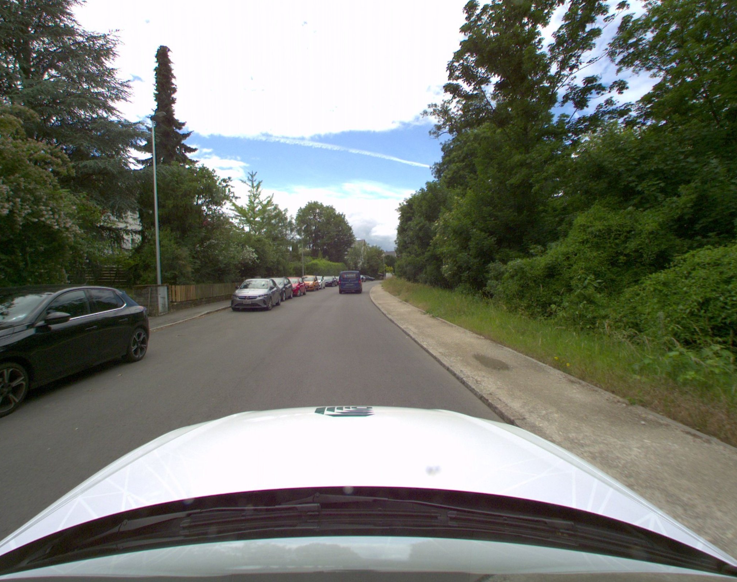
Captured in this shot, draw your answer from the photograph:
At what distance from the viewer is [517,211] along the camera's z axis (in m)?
15.3

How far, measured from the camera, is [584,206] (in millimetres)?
15256

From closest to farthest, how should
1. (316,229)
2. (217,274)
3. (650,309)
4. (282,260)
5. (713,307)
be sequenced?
1. (713,307)
2. (650,309)
3. (217,274)
4. (282,260)
5. (316,229)

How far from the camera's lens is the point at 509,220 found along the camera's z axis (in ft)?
48.9

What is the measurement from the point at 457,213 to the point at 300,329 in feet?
38.3

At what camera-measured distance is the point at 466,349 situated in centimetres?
700

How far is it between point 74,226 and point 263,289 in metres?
8.17

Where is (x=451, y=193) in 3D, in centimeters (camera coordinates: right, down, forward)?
(508, -605, 2225)

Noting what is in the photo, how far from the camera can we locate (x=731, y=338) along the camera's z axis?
540 centimetres

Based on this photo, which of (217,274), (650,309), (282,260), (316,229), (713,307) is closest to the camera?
(713,307)

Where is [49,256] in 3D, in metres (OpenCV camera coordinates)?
(-7.85, -0.83, 7.94)

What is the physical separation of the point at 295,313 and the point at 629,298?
10.6 m

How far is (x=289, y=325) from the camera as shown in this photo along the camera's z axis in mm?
10896

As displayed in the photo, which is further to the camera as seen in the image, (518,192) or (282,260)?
(282,260)

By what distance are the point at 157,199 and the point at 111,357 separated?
1433cm

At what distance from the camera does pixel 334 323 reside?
11.2m

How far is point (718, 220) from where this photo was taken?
33.0 feet

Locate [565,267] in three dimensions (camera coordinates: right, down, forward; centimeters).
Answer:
(580, -71, 1102)

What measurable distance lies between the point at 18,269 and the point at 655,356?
38.8 ft

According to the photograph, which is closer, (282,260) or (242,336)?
(242,336)

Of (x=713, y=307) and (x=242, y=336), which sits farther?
(x=242, y=336)

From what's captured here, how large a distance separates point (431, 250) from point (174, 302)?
1488cm

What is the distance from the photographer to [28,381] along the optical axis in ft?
12.9
